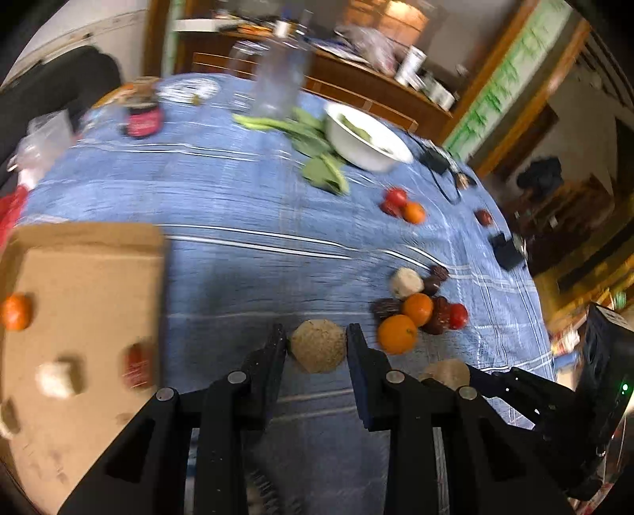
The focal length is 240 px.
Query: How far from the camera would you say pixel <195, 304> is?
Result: 171 mm.
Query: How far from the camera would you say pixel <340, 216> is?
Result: 267 mm.
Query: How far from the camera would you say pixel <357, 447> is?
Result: 152 mm.
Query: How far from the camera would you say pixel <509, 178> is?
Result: 3281 mm.
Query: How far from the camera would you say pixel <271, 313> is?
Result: 188 mm.
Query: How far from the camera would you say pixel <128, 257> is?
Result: 164 mm.
